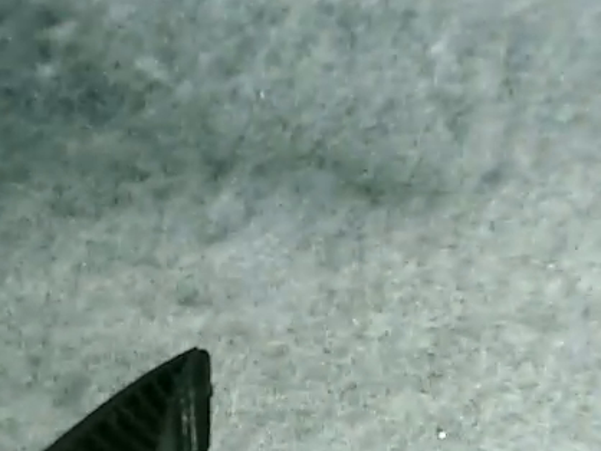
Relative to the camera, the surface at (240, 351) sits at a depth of 16.4 cm.
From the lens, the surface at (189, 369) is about 12.1 cm away.
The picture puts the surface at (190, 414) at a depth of 11.7 cm.
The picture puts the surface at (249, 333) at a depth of 16.3 cm.
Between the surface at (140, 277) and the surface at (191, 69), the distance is 5.1 cm.
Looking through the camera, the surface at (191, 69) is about 14.6 cm away.
